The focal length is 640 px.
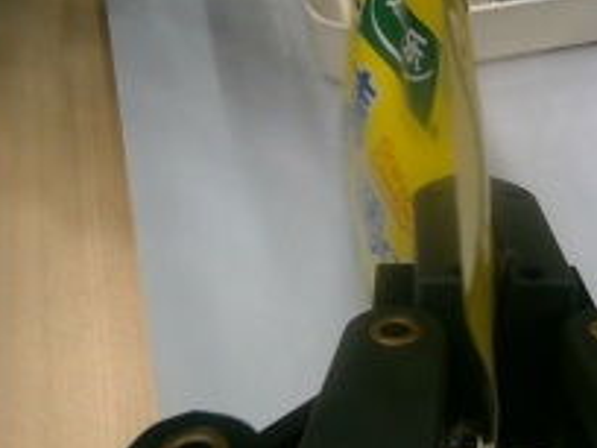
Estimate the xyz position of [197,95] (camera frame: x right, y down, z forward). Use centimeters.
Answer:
(-5.1, -6.8, 34.5)

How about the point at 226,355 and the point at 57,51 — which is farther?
the point at 57,51

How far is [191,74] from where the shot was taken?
353 mm

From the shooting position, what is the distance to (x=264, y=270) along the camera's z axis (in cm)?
29.2

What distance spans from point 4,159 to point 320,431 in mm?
341

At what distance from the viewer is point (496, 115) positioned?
0.322m

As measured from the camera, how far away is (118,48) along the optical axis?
14.46 inches

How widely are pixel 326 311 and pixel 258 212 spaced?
0.060 meters

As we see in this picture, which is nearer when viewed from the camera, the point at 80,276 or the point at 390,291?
the point at 390,291

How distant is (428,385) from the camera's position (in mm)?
63

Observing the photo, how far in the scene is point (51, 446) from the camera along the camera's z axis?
0.929 ft

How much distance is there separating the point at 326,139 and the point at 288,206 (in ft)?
0.140

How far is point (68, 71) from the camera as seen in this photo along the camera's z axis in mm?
387

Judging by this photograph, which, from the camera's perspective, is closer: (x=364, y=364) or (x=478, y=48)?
(x=364, y=364)

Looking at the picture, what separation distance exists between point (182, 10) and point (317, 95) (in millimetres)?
102

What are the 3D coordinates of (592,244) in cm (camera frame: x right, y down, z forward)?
(13.8, 1.0, 28.1)

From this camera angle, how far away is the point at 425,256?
8.1cm

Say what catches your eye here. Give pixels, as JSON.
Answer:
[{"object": "thin yellow film", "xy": [408, 101]}]
